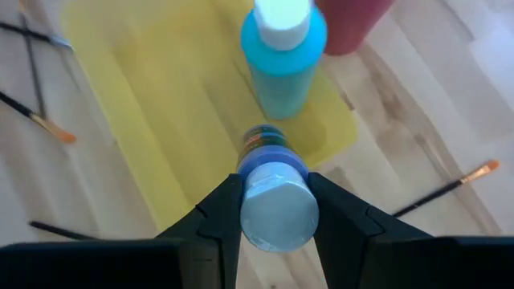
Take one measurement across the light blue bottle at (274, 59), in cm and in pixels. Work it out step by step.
Real size ≈ 4.0 cm
Endpoints: (246, 59), (318, 59)
Apparent size = 318 − 246 = 72 px
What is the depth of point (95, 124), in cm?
30.3
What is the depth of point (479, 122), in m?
0.260
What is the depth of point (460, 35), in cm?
27.1
